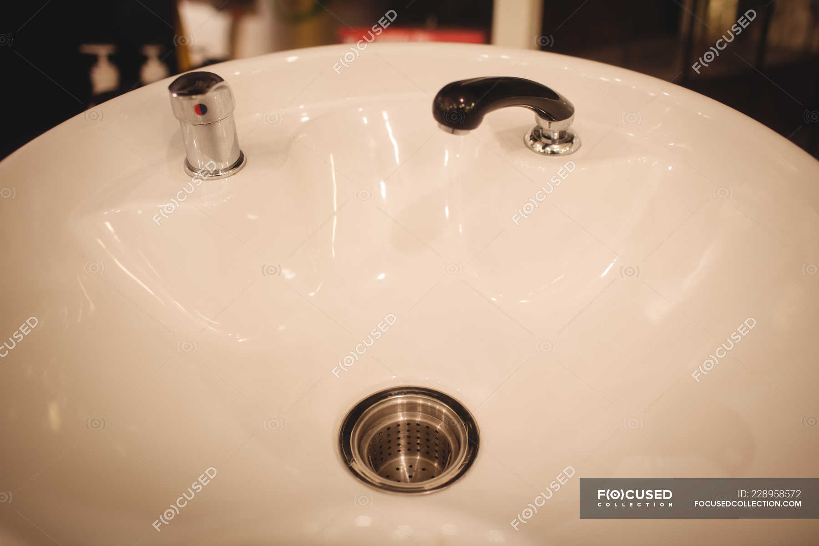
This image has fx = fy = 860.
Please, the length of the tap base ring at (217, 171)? about 41 millimeters
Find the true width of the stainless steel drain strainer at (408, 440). about 67 millimeters
